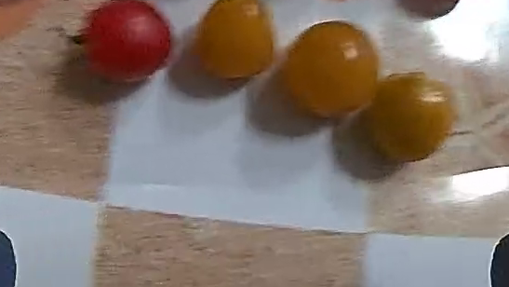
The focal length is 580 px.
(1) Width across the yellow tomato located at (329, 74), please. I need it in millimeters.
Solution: 23 mm
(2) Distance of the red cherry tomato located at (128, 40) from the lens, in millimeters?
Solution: 128 mm
